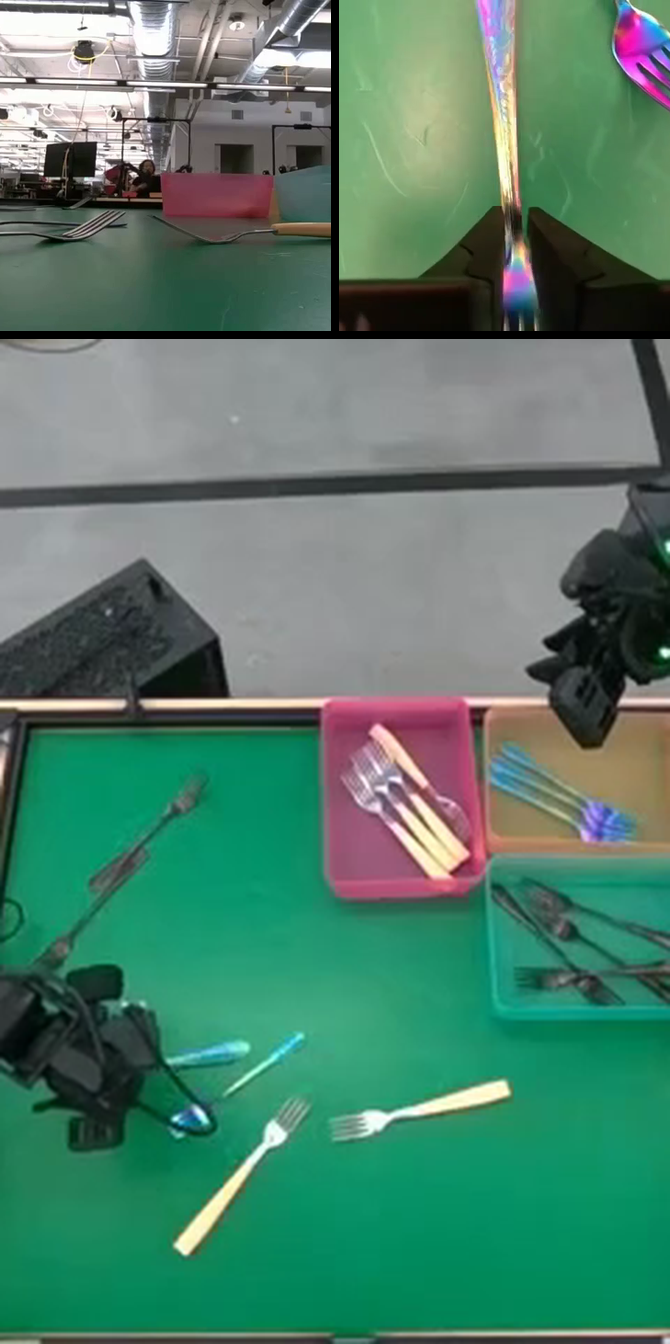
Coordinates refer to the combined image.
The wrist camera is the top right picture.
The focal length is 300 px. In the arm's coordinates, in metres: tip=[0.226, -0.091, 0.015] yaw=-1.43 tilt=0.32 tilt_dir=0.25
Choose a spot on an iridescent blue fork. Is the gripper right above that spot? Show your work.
Iridescent blue fork: at (500, 109)
Where the gripper would land: (513, 211)
Offset right in the image: about -0.005 m
Offset up in the image: about 0.043 m
Image right, in the arm's axes = (cos(yaw), sin(yaw)) = (cos(-1.43), sin(-1.43)) = (0.140, -0.990)
Image up, in the arm's axes = (-sin(yaw), cos(yaw)) = (0.990, 0.140)
Move = offset right * image right + offset up * image up = -0.005 * (0.140, -0.990) + 0.043 * (0.990, 0.140) = (0.042, 0.011) m
Goal = tip + move = (0.226, -0.091) + (0.042, 0.011) = (0.268, -0.080) m
Length of the move = sqrt(0.042^2 + 0.011^2) = 0.043 m
Lined up (within 0.02 m)? 0.043 >= 0.02, so no
